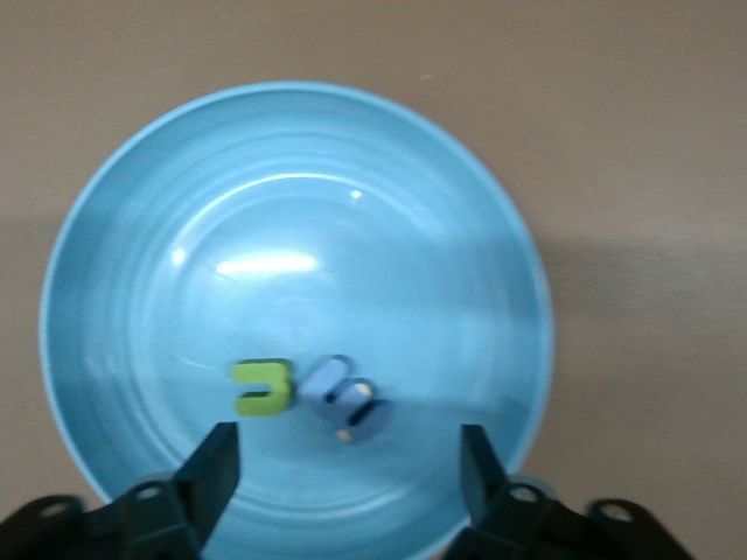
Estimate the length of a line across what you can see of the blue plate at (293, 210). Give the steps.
Actual size ≈ 19.6 cm
Edges: (41, 321), (552, 321)
Apparent size = 552 - 41 = 511 px
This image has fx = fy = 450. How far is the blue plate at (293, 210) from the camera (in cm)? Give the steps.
Distance = focal length × actual size / apparent size = 450 × 19.6 / 511 = 17.3 cm
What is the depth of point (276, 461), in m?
0.196
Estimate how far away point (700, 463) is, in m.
0.197
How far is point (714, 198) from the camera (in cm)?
18.9
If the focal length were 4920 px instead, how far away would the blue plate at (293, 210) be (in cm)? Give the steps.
Distance = focal length × actual size / apparent size = 4920 × 19.6 / 511 = 188.7 cm
